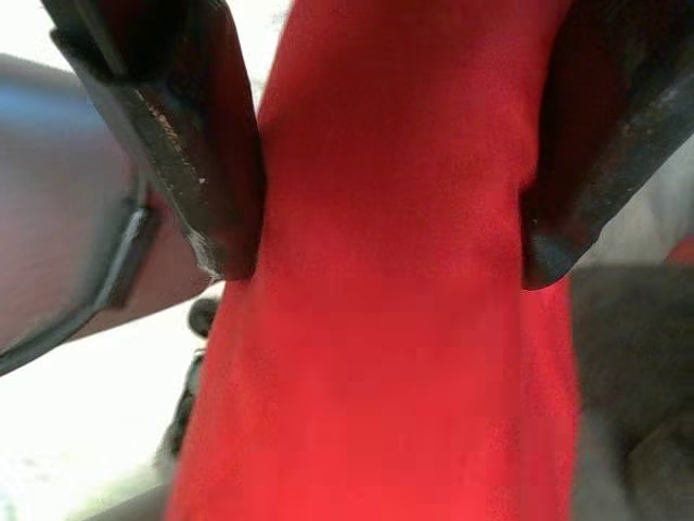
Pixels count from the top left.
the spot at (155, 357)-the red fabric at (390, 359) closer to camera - The red fabric at (390, 359)
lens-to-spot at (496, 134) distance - 3 in
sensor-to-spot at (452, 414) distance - 3 in
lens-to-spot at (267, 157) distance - 3 in
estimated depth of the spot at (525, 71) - 3 in
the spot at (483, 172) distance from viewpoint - 3 in
